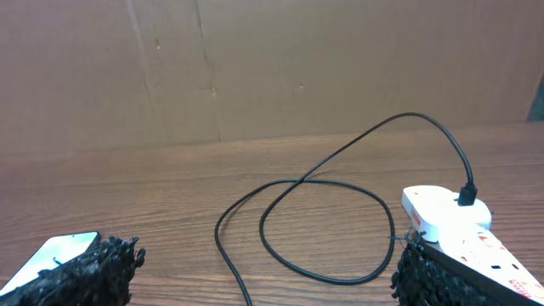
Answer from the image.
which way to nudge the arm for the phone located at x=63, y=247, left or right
left
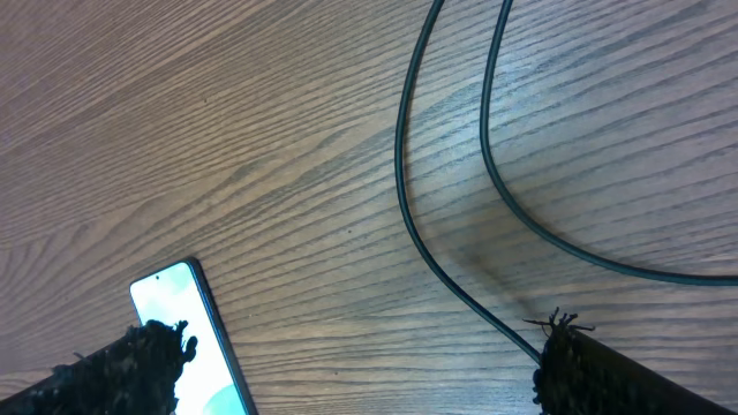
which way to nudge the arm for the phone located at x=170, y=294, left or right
left
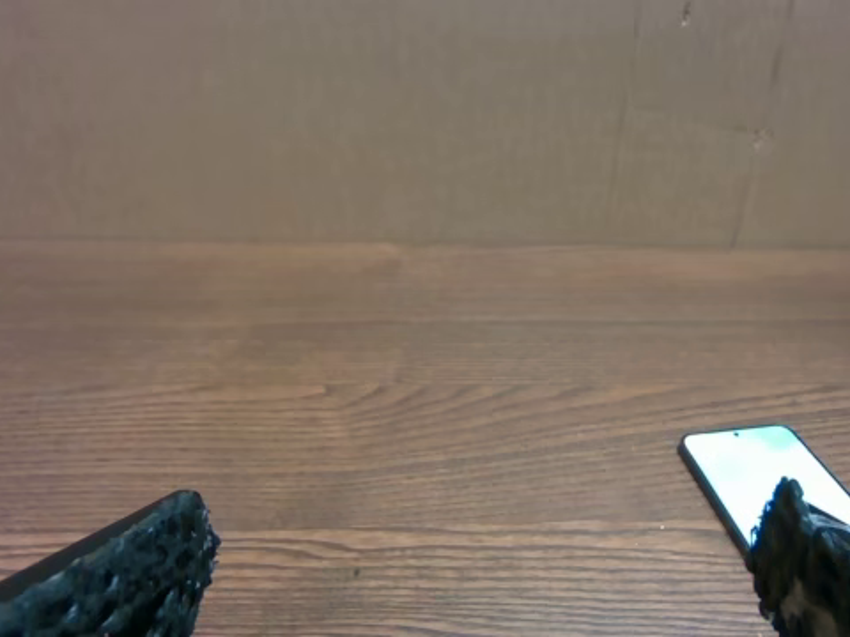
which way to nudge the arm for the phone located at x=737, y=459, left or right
right
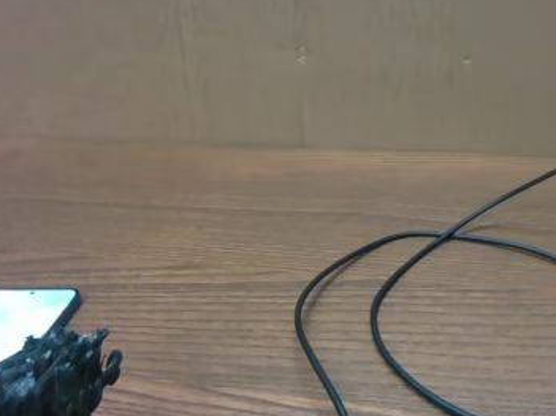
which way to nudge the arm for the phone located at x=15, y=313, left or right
left
